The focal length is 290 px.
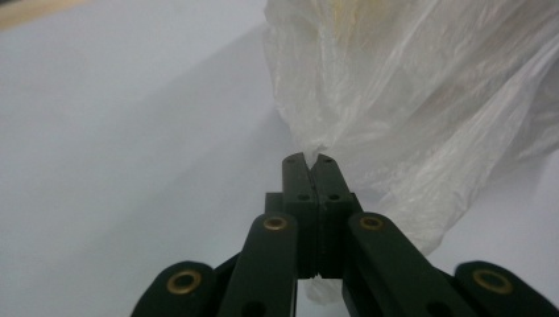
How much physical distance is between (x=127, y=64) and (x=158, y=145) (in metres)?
0.092

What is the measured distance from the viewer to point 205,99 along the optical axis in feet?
0.789

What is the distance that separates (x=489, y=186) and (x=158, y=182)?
254 millimetres

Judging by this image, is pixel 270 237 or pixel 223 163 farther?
pixel 223 163

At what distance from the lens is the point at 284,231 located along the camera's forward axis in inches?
2.73

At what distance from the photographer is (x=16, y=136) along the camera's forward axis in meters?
0.210

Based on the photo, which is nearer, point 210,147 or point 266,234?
point 266,234

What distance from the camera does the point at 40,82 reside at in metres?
0.234

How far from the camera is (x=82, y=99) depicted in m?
0.230

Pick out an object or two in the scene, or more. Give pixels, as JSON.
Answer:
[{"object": "film", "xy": [422, 99]}]

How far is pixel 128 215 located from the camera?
0.191 meters

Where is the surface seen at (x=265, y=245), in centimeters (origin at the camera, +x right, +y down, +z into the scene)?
(-0.3, 1.9, 6.5)

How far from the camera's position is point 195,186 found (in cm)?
20.4

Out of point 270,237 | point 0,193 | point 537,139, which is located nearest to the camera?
point 270,237

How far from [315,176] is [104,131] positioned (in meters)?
0.192

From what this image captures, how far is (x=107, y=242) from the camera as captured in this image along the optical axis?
182 mm

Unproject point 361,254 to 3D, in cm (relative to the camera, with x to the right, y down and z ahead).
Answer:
(1.8, 2.1, 6.3)

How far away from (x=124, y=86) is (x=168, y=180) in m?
0.098
